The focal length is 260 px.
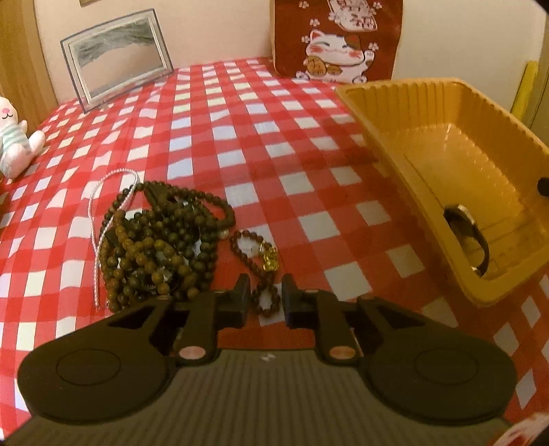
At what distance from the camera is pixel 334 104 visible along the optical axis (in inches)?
14.45

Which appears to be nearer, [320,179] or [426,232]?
[426,232]

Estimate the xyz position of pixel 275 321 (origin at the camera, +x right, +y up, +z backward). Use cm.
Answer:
(0.5, -6.7, -15.4)

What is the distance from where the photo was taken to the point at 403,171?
167mm

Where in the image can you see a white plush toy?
(15,140)

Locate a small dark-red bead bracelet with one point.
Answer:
(255, 260)

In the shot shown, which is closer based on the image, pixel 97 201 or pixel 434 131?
pixel 97 201

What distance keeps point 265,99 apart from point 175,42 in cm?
33.8

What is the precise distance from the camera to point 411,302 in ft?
0.515

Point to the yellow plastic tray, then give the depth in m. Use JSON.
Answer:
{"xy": [384, 103], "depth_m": 0.258}

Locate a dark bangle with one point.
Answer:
(468, 236)

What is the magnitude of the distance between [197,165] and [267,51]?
1.547 ft

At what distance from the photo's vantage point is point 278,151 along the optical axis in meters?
0.278

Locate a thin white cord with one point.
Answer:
(106, 227)

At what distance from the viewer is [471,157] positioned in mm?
240

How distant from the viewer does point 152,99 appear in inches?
15.40

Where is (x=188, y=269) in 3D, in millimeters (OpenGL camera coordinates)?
(-50, -33, -155)

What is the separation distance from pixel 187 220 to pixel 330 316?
130mm

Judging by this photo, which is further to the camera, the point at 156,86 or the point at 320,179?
the point at 156,86

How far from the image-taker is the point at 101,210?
0.723ft

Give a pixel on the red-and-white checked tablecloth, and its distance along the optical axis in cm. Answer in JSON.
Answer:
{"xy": [240, 144], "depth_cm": 28.8}

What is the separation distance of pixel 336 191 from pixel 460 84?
250mm

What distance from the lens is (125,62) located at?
39.9 centimetres
